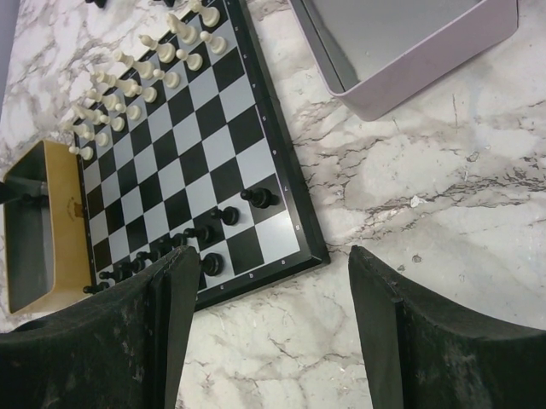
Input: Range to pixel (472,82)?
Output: It's about 22.9 centimeters away.
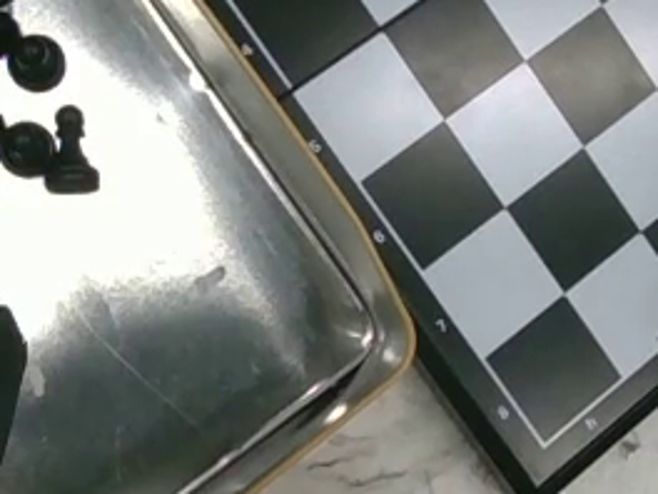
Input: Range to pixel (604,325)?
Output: It's about 32.3 centimeters away.
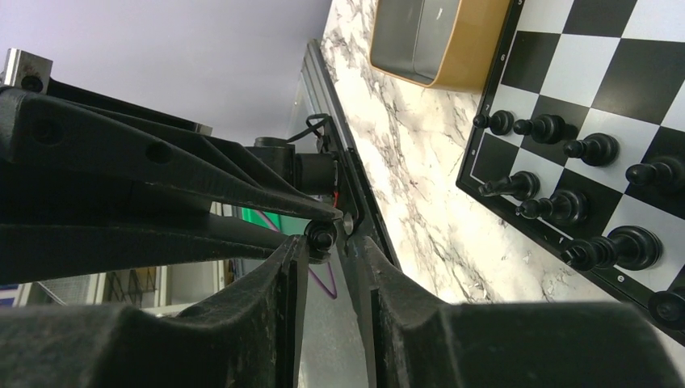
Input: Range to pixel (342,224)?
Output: It's about 51.4 centimeters away.
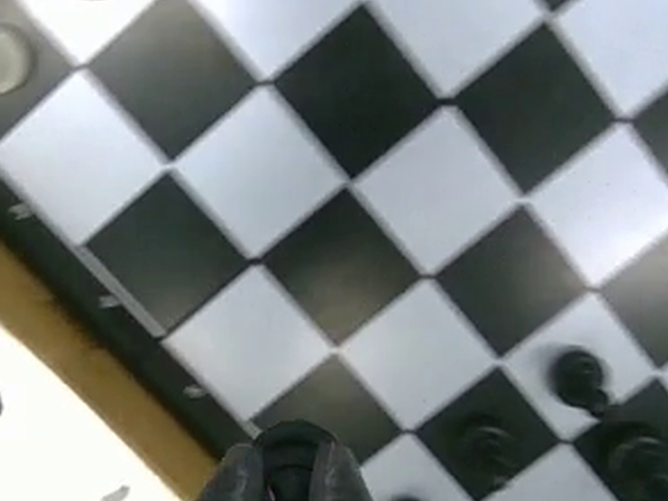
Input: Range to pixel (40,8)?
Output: It's about 24.1 centimeters away.
